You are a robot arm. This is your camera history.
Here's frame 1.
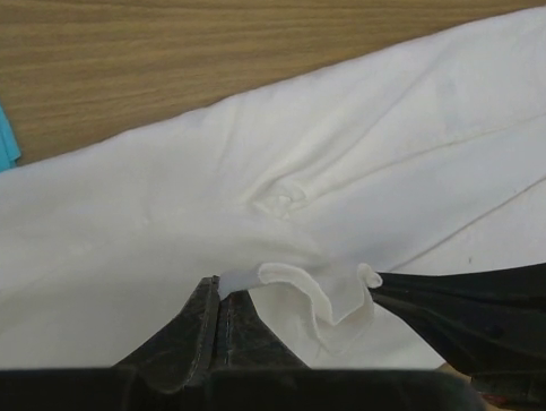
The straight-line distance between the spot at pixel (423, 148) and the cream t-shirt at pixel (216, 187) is 20 centimetres.
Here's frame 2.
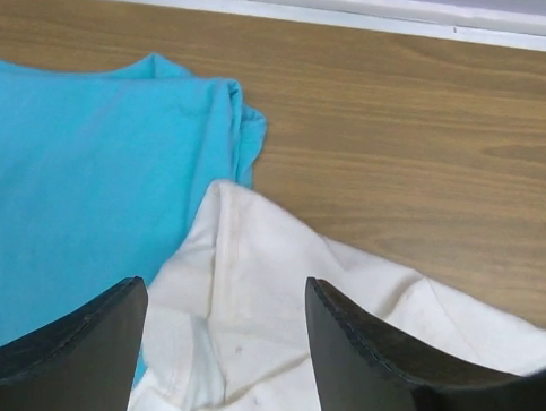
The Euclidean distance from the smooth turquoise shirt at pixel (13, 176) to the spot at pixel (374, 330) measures 26 centimetres.
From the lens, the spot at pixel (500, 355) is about 28 centimetres away.
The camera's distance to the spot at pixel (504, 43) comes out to 31 centimetres.
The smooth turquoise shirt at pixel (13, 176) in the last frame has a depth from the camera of 27 centimetres.
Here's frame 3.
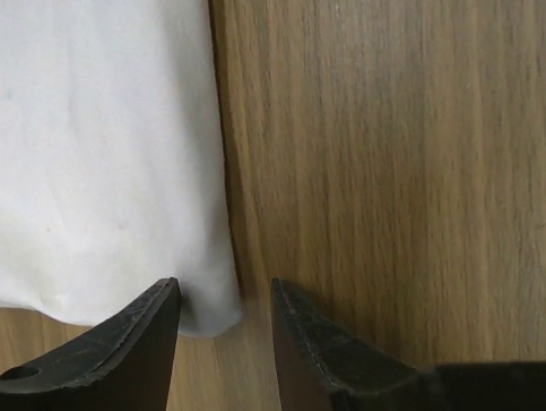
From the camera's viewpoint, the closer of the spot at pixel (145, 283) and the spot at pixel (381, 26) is the spot at pixel (381, 26).
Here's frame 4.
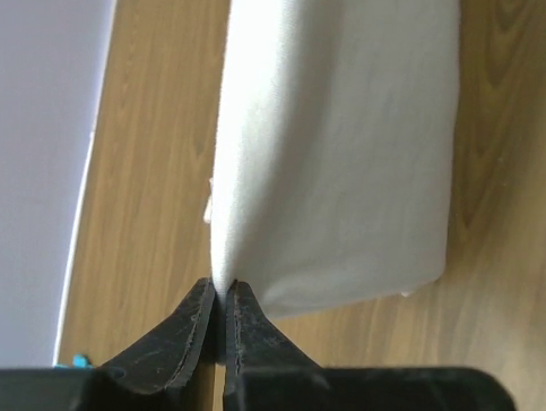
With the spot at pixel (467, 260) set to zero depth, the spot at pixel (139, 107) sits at 27 centimetres.
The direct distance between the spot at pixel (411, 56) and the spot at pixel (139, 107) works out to 42 centimetres.
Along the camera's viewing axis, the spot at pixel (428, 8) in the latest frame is 21 centimetres out.
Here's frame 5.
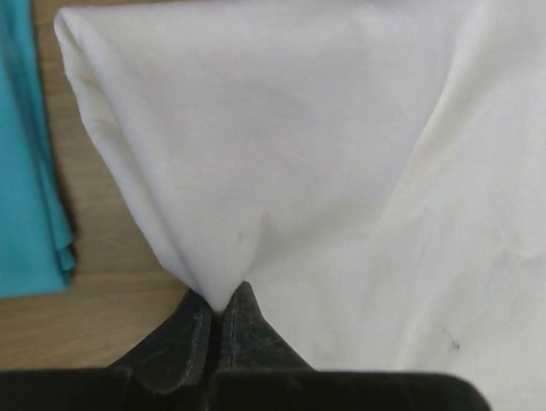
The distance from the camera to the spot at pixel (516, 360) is 23 centimetres.
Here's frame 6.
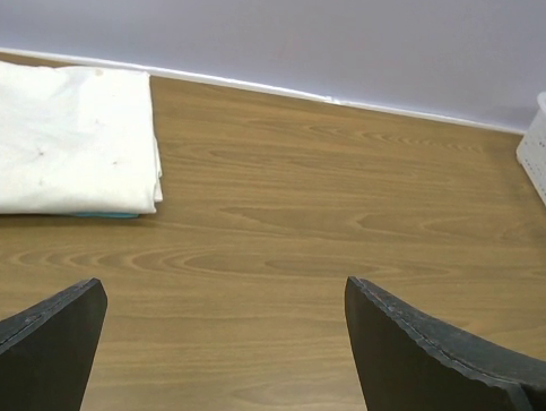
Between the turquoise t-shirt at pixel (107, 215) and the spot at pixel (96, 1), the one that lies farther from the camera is the spot at pixel (96, 1).
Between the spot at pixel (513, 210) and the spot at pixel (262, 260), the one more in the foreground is the spot at pixel (262, 260).
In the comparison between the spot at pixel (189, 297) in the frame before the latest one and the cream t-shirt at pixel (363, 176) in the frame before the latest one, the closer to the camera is the spot at pixel (189, 297) in the frame before the latest one.
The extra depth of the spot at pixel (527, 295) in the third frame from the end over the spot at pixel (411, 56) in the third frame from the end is 6 centimetres.
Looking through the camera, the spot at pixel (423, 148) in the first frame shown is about 39 centimetres away.
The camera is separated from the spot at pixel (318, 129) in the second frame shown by 30 centimetres.
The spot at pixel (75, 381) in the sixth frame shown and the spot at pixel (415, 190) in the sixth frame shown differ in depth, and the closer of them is the spot at pixel (75, 381) in the sixth frame shown.
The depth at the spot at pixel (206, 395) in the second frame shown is 27 centimetres.
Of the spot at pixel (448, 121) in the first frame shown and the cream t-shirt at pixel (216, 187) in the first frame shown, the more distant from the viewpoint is the spot at pixel (448, 121) in the first frame shown.
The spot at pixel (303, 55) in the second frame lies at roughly 30 centimetres from the camera.
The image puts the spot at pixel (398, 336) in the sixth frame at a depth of 10 centimetres.
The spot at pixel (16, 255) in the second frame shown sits 27 centimetres from the camera.
